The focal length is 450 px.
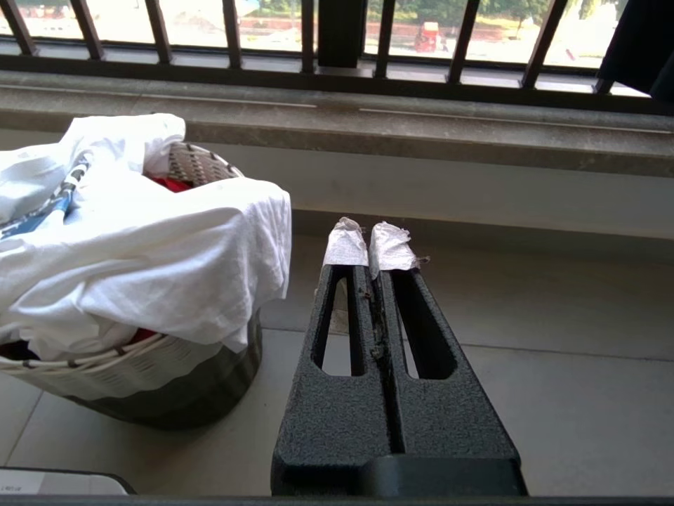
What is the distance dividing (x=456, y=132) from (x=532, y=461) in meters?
0.557

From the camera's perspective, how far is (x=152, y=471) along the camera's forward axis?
0.685 meters

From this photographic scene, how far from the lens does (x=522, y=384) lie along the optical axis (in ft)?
2.596

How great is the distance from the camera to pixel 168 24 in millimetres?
812

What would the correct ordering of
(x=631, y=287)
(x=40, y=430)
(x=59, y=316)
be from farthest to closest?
(x=631, y=287) → (x=40, y=430) → (x=59, y=316)

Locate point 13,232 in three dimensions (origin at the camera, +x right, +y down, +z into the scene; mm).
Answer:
(-346, -22, 476)

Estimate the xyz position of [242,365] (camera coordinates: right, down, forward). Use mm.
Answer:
(-137, 163, 659)

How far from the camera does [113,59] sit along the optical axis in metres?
0.826

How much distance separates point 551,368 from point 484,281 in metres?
0.202

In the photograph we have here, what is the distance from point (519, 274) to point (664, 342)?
0.916 ft

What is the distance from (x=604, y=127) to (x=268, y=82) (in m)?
0.615

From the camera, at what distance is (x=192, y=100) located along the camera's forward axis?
33.25 inches

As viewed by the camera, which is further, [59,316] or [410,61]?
[410,61]

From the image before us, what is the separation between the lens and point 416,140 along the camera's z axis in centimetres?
79.8

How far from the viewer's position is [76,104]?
0.827m

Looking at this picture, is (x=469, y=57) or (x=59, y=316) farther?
(x=469, y=57)

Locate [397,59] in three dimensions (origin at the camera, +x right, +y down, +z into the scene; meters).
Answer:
(0.107, -0.344, 0.809)

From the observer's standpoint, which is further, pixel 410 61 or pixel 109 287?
pixel 410 61

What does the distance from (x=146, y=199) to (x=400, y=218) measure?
578 mm

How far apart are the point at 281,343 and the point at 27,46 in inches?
28.39

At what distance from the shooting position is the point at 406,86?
814 millimetres

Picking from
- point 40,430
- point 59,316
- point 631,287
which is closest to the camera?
point 59,316

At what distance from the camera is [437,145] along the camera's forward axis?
802 mm
